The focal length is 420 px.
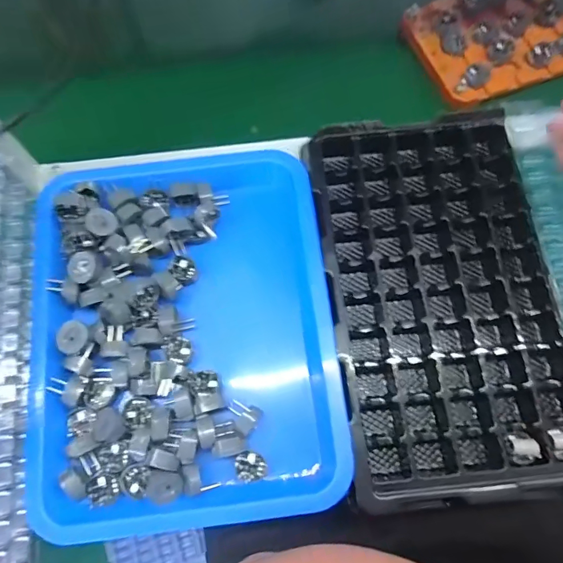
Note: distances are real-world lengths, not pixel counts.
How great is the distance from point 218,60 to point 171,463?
71.1 cm

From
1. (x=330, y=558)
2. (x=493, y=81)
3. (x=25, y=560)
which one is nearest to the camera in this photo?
(x=330, y=558)

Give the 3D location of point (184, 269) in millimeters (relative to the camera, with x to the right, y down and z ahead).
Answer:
(-94, -11, 403)

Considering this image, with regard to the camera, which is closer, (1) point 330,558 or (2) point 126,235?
(1) point 330,558

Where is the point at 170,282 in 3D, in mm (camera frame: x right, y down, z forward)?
(-102, 2, 384)

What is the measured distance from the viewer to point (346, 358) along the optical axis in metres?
0.359

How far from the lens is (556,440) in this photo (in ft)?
1.160

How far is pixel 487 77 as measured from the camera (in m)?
0.477

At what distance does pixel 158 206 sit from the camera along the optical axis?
0.417 metres

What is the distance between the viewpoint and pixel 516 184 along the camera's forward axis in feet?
1.373

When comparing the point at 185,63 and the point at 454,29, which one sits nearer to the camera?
the point at 454,29

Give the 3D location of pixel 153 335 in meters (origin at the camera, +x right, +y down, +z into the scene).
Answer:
(-0.115, 0.049, 0.372)

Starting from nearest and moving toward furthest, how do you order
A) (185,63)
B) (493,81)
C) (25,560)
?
(25,560) → (493,81) → (185,63)

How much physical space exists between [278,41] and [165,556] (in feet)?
3.373

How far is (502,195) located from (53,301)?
0.450m

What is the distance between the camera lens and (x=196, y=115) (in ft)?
2.611

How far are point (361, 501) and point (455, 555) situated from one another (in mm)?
140

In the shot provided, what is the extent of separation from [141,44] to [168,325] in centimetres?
59.4

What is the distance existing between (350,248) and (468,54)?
11.04 inches

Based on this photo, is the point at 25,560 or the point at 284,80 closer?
the point at 25,560

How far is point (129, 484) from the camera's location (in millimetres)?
342

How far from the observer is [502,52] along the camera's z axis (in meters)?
0.495

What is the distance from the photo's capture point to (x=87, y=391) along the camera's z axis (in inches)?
14.36
